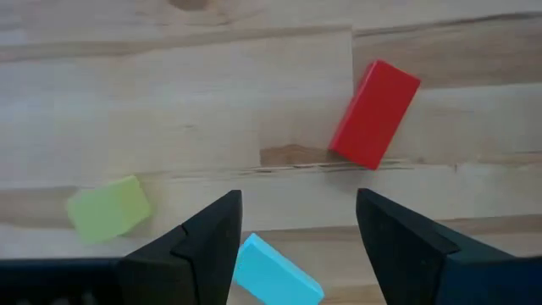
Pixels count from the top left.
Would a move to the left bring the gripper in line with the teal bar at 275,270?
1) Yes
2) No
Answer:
1)
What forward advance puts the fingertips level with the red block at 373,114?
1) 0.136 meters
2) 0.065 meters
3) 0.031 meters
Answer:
2)
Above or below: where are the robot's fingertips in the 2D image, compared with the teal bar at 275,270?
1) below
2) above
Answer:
2)
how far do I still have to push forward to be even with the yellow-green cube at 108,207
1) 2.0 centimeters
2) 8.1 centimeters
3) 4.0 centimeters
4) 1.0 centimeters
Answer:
3)
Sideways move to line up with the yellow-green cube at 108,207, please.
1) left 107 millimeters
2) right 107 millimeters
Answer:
1)
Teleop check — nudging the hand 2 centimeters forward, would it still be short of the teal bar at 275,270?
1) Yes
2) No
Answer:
1)
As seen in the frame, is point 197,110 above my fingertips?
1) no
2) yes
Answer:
2)
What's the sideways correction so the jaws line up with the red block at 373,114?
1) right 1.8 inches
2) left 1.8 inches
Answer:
1)
